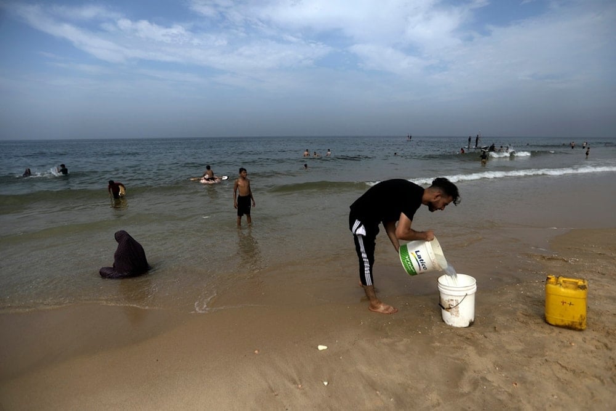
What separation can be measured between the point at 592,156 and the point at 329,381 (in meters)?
41.0

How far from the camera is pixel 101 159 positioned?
1377 inches

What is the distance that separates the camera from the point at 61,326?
395 cm

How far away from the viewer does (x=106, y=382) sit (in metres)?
2.94

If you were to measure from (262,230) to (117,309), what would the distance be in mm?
4302

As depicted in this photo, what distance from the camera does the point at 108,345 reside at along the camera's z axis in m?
3.51

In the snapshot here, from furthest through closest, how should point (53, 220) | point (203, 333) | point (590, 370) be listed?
1. point (53, 220)
2. point (203, 333)
3. point (590, 370)

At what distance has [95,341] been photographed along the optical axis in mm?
3598

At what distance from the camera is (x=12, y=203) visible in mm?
13531

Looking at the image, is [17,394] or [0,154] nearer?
[17,394]

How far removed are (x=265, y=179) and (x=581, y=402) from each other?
1772 centimetres

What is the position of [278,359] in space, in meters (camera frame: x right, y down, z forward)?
(-0.28, 1.46, 3.15)

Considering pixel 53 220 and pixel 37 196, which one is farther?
pixel 37 196

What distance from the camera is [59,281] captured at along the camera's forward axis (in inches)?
210

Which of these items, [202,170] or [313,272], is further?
[202,170]

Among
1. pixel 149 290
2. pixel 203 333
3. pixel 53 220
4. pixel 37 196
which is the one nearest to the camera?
pixel 203 333

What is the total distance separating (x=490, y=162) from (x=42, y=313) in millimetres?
31304

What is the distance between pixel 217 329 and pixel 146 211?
27.9 ft

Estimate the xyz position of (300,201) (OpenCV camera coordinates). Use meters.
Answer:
(-0.26, -0.13, 12.02)

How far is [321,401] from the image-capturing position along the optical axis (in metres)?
2.64

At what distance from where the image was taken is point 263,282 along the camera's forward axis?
5.09 meters

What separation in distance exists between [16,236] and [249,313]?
25.0 ft

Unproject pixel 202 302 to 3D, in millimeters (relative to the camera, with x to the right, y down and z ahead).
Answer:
(-1404, 1293, 4445)
